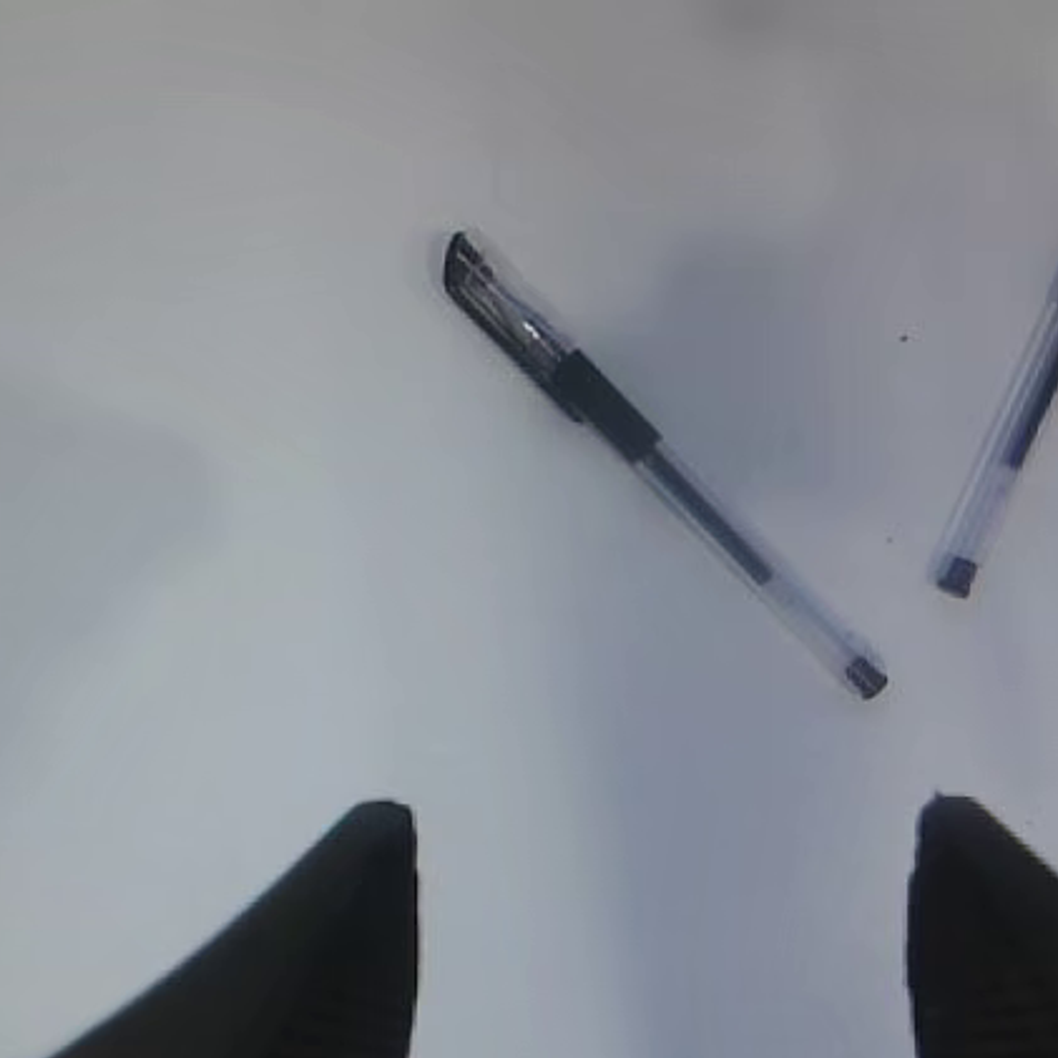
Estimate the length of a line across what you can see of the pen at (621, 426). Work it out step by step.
Actual span ≈ 15.1 cm
Endpoints: (448, 253), (883, 688)
Span in the image = sqrt((883 - 448)^2 + (688 - 253)^2) = 615 px
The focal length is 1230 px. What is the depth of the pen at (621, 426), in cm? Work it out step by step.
Depth = focal length * actual span / span in the image = 1230 * 15.1 / 615 = 30.2 cm
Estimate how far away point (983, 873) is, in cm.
10.0
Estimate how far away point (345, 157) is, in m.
0.30
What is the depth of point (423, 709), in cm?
29.6
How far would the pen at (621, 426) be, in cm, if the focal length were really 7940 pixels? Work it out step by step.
Depth = focal length * actual span / span in the image = 7940 * 15.1 / 615 = 194.9 cm
